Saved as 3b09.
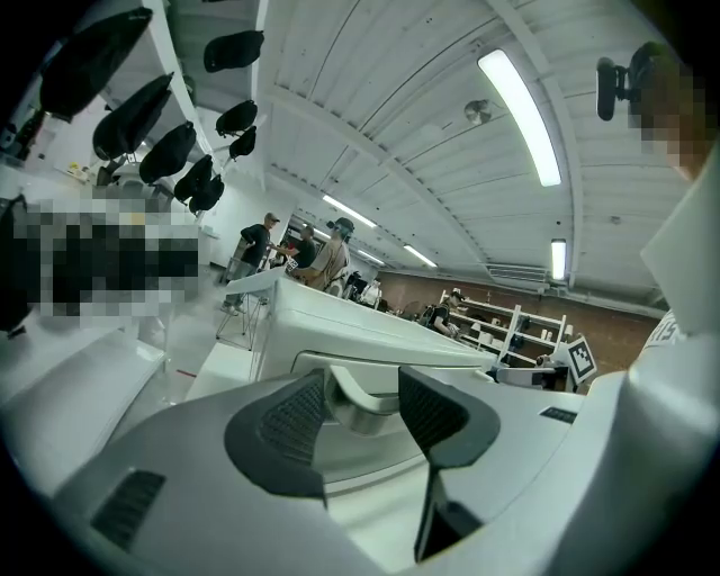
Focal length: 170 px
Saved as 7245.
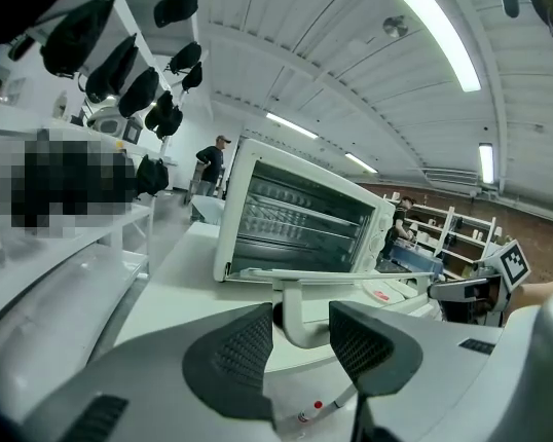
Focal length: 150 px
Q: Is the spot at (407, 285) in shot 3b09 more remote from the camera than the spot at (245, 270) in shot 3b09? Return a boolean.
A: true
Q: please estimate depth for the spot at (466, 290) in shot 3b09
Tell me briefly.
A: Estimated at 13.2 feet.
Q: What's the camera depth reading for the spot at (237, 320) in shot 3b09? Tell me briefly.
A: 7.3 feet.
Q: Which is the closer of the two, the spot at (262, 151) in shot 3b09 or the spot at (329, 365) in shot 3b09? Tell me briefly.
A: Closer: the spot at (329, 365) in shot 3b09
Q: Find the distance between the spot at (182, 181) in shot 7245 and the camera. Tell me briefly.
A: Roughly 13.7 feet.
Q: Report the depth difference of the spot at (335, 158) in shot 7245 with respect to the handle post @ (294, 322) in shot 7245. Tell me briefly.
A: Around 14.0 feet, I think.
